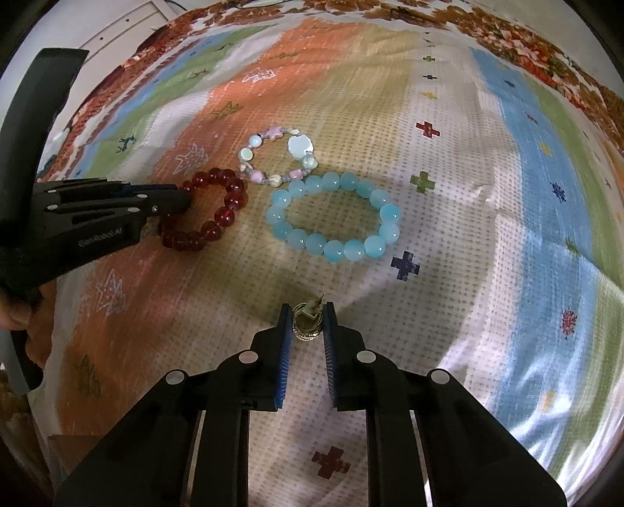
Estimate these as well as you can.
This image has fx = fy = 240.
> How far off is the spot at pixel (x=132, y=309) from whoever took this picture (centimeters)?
Looks like 13.4 cm.
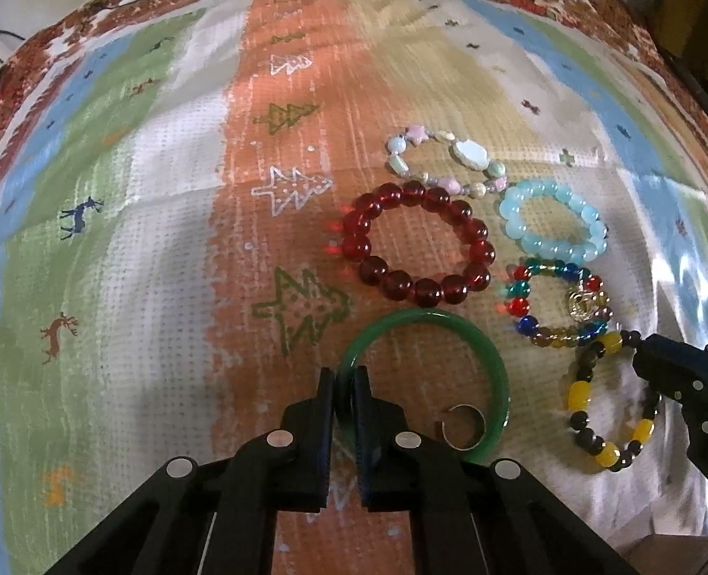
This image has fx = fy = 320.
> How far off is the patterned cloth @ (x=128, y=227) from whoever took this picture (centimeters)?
Looks like 14.6 cm.
